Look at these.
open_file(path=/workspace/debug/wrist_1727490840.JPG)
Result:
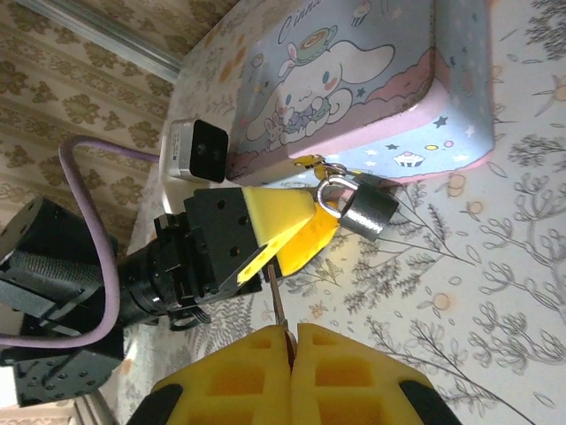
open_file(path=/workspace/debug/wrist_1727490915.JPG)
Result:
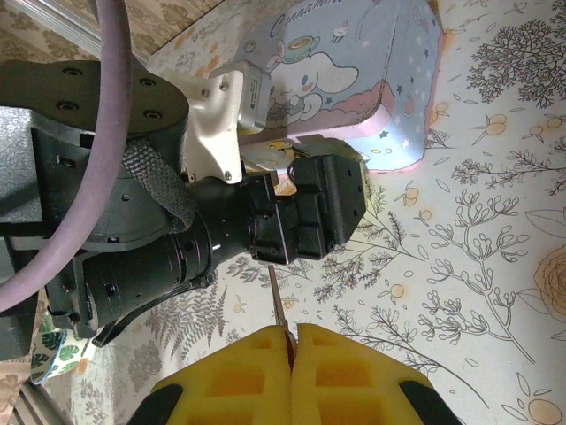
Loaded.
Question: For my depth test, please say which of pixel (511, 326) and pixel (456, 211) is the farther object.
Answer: pixel (456, 211)

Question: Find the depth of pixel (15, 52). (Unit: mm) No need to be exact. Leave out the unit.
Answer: 689

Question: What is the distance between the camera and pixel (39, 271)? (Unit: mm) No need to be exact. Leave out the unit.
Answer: 93

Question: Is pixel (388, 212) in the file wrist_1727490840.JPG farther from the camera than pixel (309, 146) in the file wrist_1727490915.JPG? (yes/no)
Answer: no

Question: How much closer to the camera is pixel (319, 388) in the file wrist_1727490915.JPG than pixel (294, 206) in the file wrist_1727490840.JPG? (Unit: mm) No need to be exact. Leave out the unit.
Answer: 139

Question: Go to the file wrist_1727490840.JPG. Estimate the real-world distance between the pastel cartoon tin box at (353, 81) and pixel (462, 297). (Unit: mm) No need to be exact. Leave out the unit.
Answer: 127

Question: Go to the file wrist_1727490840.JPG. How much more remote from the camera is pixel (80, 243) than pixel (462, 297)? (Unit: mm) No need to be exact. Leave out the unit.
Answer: 41

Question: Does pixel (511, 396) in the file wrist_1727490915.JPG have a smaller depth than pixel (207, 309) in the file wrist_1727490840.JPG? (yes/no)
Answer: yes

